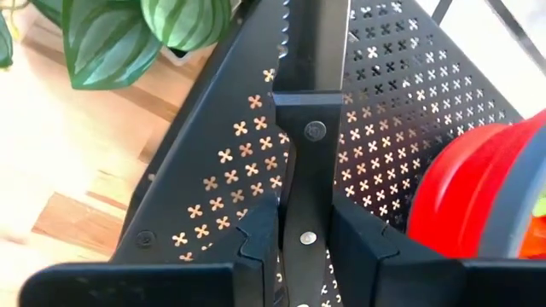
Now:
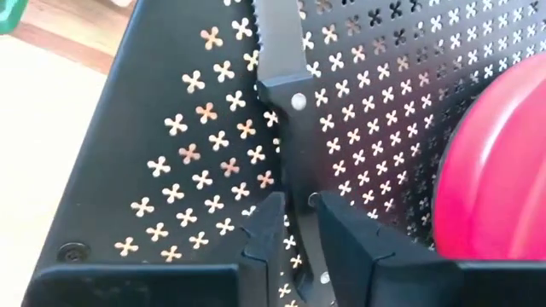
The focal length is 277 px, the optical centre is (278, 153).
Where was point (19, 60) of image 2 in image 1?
[93, 98]
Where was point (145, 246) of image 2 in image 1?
[192, 241]
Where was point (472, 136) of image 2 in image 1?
[434, 180]
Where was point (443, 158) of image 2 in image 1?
[415, 196]
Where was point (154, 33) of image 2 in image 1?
[220, 96]
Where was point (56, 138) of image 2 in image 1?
[108, 160]
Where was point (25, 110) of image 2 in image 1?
[89, 136]
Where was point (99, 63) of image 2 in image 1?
[151, 104]
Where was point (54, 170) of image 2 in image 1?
[101, 185]
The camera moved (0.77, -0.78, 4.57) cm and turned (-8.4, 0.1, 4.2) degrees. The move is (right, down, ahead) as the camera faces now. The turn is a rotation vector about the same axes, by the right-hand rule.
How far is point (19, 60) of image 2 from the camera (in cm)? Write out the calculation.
In image 1: (93, 98)
Lens distortion: small
Corrected for the turn = (93, 98) rotated by (8.4, -0.1, -4.2) degrees = (80, 69)
Disparity in x = 80 − 19 = 61 px
Pixels from centre = 80 − 278 = -198 px
Depth = (focal length × move right − pixels from centre × move ahead) / disparity = (277 × 0.77 − (-198) × 4.57) / 61 = (213.29 − (-904.86)) / 61 = 1118.15 / 61 = 18.3 cm
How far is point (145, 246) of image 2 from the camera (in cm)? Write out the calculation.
In image 1: (192, 241)
Lens distortion: small
Corrected for the turn = (192, 241) rotated by (8.4, -0.1, -4.2) degrees = (200, 204)
Disparity in x = 200 − 145 = 55 px
Pixels from centre = 200 − 278 = -78 px
Depth = (focal length × move right − pixels from centre × move ahead) / disparity = (277 × 0.77 − (-78) × 4.57) / 55 = (213.29 − (-356.46)) / 55 = 569.75 / 55 = 10.4 cm
